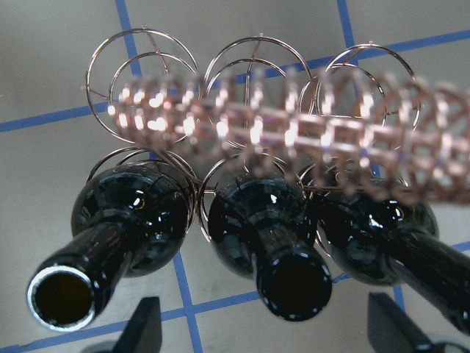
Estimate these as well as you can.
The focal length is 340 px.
Relative to the gripper, the bottle near (133, 211) is on the left.
Moving straight along its axis, the tool tip reaches the level of the bottle near (133, 211) after 2.9 cm.
